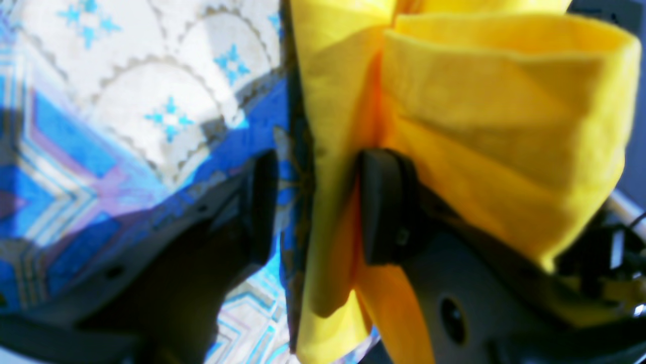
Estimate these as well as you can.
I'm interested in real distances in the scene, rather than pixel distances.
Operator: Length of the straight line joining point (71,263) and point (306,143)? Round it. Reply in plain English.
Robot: I get 9 centimetres.
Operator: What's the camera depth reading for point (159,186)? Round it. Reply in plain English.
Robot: Somewhere near 8 centimetres.
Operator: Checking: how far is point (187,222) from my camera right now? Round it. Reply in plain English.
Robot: Approximately 7 centimetres.
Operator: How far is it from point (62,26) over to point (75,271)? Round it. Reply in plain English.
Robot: approx 6 centimetres
